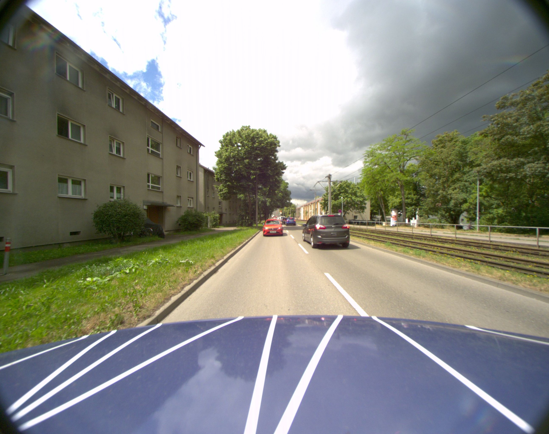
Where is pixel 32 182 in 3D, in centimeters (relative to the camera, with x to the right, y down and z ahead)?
(-990, -150, 785)

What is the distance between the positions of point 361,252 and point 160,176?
15709mm

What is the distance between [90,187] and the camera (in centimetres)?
1014

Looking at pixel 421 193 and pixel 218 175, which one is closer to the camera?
pixel 218 175

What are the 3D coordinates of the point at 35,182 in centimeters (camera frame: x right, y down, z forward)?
(-990, -151, 797)

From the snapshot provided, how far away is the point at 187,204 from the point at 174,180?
292cm

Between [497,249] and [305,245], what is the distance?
9.89 metres

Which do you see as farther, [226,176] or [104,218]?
[226,176]

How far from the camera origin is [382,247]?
9.60 metres

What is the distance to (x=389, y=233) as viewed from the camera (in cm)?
1927

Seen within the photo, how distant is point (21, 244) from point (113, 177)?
17.0 ft

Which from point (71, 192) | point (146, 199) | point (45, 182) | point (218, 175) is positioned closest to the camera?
point (45, 182)

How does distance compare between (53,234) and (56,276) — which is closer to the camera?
(56,276)

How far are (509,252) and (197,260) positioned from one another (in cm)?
1424

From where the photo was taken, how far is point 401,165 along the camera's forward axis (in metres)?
30.6

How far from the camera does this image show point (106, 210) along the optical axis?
30.6 feet

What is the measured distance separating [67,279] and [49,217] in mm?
6613

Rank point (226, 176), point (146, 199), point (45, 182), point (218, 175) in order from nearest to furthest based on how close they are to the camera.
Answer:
point (45, 182) < point (146, 199) < point (226, 176) < point (218, 175)

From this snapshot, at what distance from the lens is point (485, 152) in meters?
18.7

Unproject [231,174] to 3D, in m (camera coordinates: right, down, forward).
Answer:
(-5.67, -5.66, 24.75)

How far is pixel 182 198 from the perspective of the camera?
1831 cm

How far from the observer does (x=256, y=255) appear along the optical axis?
8.86 meters

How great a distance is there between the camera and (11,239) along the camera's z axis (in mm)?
7268
